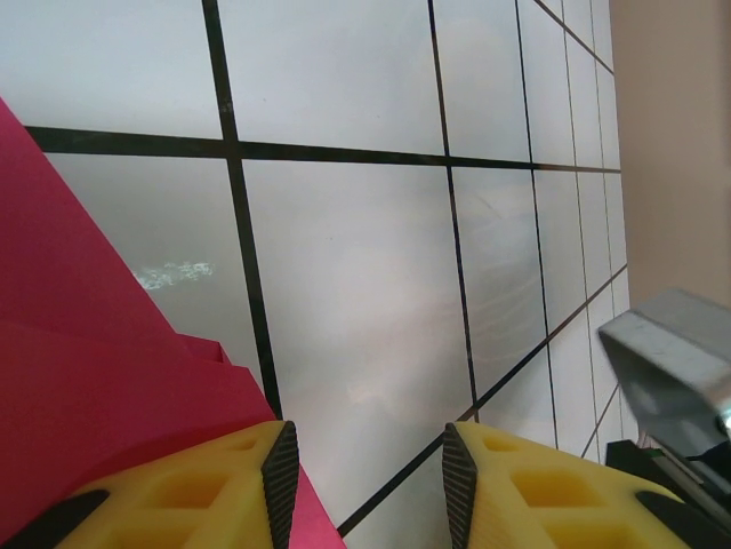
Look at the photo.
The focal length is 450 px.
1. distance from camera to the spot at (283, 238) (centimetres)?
about 10.9 centimetres
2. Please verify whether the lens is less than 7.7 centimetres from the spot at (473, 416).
no
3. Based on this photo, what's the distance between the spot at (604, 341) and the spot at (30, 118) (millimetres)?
about 139 millimetres
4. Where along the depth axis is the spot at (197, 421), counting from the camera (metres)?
about 0.085 metres
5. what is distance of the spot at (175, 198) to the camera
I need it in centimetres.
about 8.8 centimetres
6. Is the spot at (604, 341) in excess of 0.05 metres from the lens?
yes
